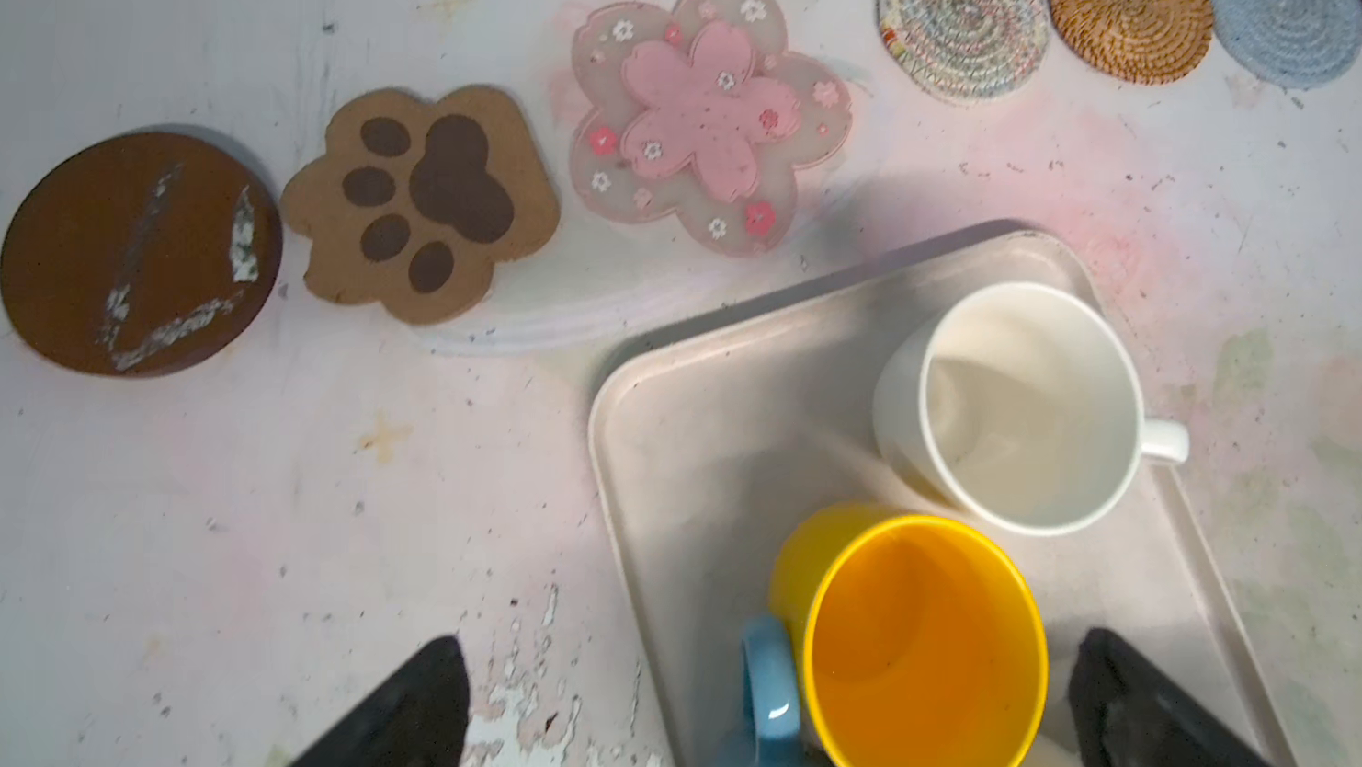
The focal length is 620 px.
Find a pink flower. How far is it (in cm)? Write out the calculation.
Location: (701, 122)
Opposite edges: (623, 81), (792, 133)
Span in the image = √((792 - 623)² + (133 - 81)²) = 177 px
Real span ≈ 9.6 cm
Distance = focal length · real span / span in the image = 620 · 9.6 / 177 = 33.6 cm
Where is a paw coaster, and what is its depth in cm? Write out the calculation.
Location: (425, 199)
Opposite edges: (371, 93), (459, 312)
Span in the image = √((459 - 371)² + (312 - 93)²) = 236 px
Real span ≈ 11.8 cm
Distance = focal length · real span / span in the image = 620 · 11.8 / 236 = 31.0 cm
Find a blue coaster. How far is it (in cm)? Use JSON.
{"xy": [1289, 18], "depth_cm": 40.2}
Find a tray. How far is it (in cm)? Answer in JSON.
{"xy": [732, 440], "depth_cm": 30.1}
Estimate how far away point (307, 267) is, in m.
0.295
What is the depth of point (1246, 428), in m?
0.341
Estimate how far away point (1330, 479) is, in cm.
34.1
